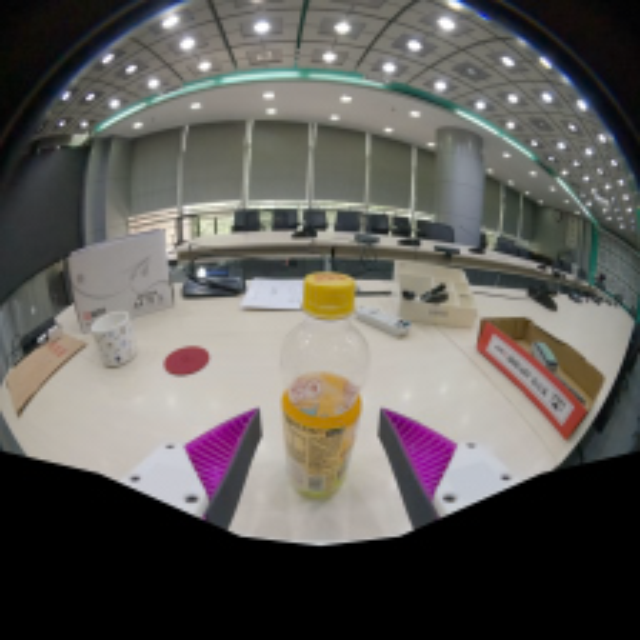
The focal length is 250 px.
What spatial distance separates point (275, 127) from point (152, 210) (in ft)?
10.290

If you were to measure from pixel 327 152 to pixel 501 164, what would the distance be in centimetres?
451.3

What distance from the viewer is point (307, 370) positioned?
0.145 meters

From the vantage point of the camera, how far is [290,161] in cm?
451.3

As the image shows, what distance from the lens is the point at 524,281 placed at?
7.600 ft

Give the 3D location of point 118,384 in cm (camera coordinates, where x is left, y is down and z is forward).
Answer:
(35.3, 11.4, 31.5)

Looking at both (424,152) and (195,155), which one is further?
(424,152)

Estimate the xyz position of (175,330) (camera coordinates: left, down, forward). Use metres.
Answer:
(0.333, 0.025, 0.506)

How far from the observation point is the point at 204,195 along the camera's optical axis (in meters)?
4.294

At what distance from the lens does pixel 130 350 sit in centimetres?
37.5

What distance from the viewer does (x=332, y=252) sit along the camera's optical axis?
185.7 cm

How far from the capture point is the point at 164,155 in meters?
3.537

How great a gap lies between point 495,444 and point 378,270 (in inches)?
80.25

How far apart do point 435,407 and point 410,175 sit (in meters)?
6.609

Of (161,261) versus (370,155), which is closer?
(161,261)

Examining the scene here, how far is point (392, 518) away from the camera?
0.176m

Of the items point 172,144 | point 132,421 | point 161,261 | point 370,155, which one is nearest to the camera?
point 132,421

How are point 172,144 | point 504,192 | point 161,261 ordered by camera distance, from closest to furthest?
1. point 161,261
2. point 172,144
3. point 504,192

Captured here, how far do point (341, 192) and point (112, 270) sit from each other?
5.491 metres

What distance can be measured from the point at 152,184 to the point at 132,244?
516.5 cm

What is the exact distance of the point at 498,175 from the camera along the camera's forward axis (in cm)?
505.3

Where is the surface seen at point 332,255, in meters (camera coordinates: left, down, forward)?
(-0.095, -0.484, 1.864)

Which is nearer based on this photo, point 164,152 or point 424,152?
point 164,152
